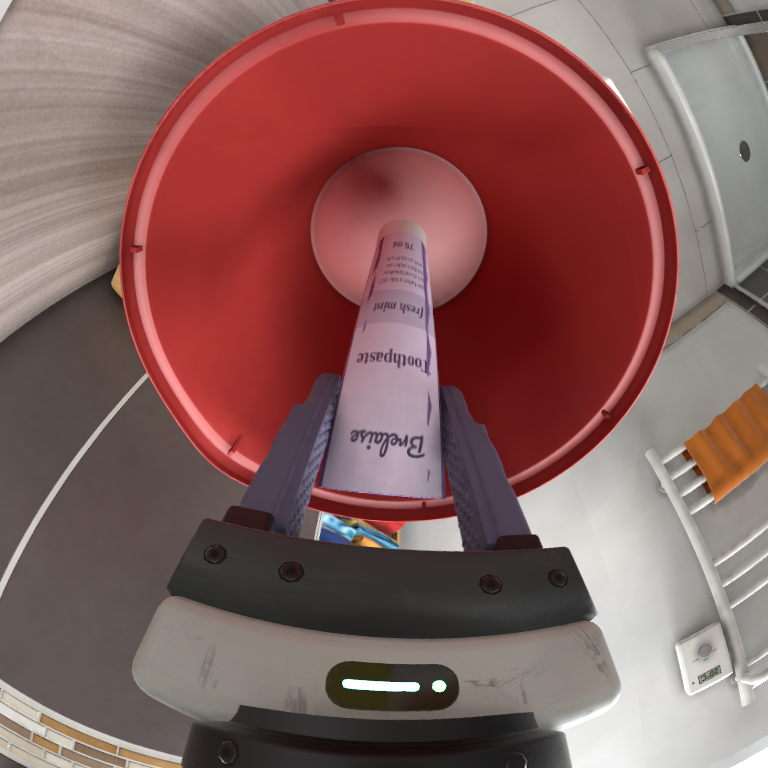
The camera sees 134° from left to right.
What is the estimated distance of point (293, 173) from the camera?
0.733ft

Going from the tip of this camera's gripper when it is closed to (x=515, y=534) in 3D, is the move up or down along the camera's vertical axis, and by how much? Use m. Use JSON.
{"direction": "down", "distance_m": 0.034}

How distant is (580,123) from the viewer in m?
0.09

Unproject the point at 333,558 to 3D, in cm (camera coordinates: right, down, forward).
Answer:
(-0.9, 3.3, 5.5)

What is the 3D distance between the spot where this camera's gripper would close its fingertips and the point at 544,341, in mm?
140

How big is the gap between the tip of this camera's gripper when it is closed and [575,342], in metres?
0.13

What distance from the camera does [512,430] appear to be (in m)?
0.22

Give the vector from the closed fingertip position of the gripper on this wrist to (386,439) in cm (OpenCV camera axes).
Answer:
(-0.1, 1.7, -3.5)

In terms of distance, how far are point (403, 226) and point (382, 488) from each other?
0.16 metres

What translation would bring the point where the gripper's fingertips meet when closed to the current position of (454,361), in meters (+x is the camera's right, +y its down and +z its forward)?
(0.065, -0.027, 0.142)

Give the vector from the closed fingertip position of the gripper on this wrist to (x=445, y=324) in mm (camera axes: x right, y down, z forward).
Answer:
(67, -72, 191)

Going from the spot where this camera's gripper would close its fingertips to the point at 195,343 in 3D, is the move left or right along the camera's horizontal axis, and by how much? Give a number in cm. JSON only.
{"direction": "left", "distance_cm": 12.1}

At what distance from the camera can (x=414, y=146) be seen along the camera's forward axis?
277 mm

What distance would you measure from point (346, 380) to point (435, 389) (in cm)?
4.1

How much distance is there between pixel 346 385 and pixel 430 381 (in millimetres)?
38

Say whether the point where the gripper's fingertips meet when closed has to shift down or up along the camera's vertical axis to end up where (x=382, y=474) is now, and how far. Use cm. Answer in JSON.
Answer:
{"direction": "down", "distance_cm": 3.1}

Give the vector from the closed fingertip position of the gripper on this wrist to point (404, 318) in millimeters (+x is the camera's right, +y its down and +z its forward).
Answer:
(8, -38, -9)

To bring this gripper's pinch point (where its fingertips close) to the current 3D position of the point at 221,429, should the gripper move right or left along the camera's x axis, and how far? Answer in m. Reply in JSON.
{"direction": "left", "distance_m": 0.107}

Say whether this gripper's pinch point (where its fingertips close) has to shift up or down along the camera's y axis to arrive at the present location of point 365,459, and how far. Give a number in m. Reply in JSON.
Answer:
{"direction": "down", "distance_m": 0.025}

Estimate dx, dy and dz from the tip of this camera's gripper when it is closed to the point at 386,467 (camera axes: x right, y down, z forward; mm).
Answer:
(-1, 28, -40)
